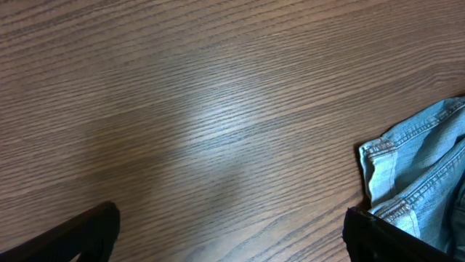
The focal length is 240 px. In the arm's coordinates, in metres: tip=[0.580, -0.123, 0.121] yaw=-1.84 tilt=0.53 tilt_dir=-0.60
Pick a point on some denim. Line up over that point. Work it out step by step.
Denim: pixel (412, 160)
Spot straight below the gripper: (206, 174)
Offset right in the image: about 0.223 m
Offset up in the image: about 0.012 m
Image right, in the arm's axes = (cos(yaw), sin(yaw)) = (cos(-1.84), sin(-1.84)) = (-0.266, -0.964)
Image up, in the arm's axes = (-sin(yaw), cos(yaw)) = (0.964, -0.266)
Move = offset right * image right + offset up * image up = 0.223 * (-0.266, -0.964) + 0.012 * (0.964, -0.266) = (-0.048, -0.218) m
New position = tip + move = (0.580, -0.123) + (-0.048, -0.218) = (0.532, -0.341) m
Distance to move = sqrt((-0.048)^2 + (-0.218)^2) = 0.223 m
Already lined up (within 0.02 m)? 0.223 >= 0.02, so no
